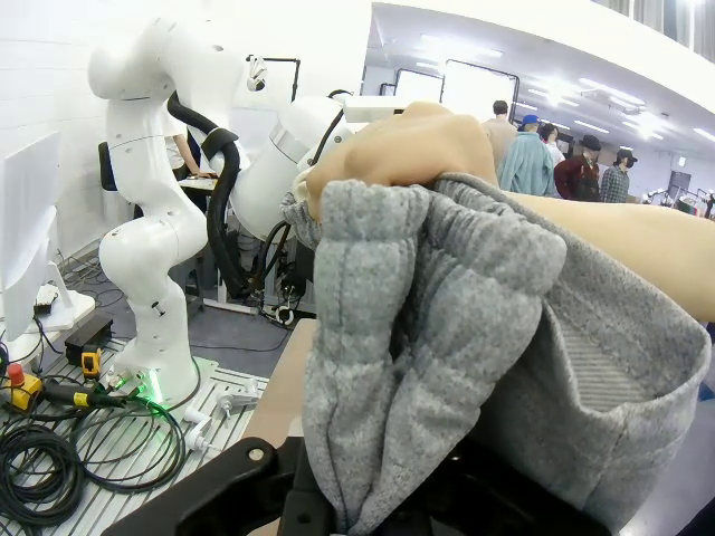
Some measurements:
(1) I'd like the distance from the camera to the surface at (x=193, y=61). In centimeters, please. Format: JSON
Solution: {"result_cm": 50.5}
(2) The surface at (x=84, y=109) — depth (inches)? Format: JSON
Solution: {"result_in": 96.5}
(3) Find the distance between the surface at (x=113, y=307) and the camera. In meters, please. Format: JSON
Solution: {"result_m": 2.352}
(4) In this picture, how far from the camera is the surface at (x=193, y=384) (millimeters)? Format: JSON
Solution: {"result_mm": 825}
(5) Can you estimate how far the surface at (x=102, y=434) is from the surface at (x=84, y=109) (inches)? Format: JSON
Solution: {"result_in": 115.4}
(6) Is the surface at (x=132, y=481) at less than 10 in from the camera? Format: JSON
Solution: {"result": false}
